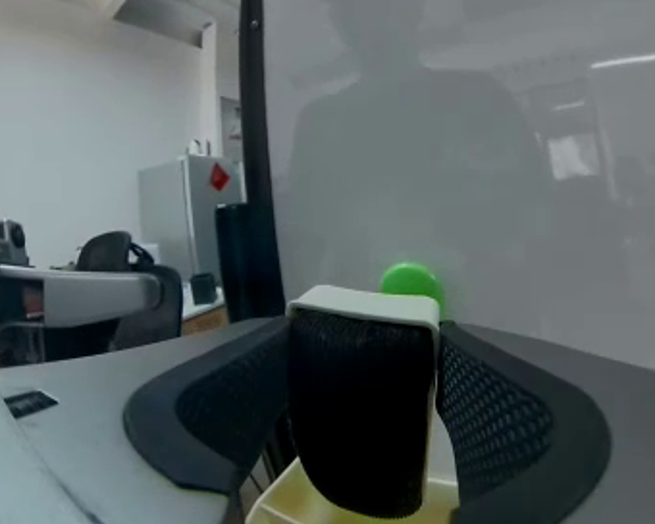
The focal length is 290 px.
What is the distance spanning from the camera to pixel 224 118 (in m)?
2.75

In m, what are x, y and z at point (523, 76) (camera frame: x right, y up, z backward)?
(0.091, 0.082, -0.098)

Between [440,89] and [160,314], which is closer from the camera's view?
[440,89]

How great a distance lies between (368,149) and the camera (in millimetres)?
149

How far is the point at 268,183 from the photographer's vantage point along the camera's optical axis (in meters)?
0.19

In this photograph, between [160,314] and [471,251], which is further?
[160,314]

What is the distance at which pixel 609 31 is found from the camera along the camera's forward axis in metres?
0.07

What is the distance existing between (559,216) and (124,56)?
330.4 centimetres

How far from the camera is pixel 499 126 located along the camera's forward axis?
0.11 m

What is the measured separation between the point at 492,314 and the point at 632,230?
0.260 feet

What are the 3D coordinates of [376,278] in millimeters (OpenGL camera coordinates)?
(27, -10, -167)

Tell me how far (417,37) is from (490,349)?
0.15 metres

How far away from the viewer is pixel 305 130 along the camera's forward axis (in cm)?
16.8

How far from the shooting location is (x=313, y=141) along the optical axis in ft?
0.55

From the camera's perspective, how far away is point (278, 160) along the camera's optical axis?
0.18 m

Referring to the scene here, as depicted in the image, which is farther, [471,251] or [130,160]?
[130,160]

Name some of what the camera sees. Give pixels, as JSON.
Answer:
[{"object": "eraser", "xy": [366, 424]}]

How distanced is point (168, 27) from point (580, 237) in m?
3.67
